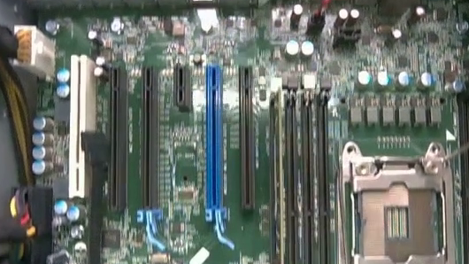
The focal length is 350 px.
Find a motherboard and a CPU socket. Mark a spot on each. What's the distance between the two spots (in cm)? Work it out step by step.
Motherboard: at (278, 137), depth ≈ 22.4 cm
CPU socket: at (395, 200), depth ≈ 22.3 cm
Gap in the image plane ≈ 8.6 cm
Depth gap = 22.4 - 22.3 = 0.1 cm
Total distance = √(gap in the image plane² + depth gap²) = √(8.6² + 0.1²) = 8.6 cm
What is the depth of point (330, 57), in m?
0.230
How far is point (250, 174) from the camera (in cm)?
22.1
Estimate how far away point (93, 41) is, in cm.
21.8
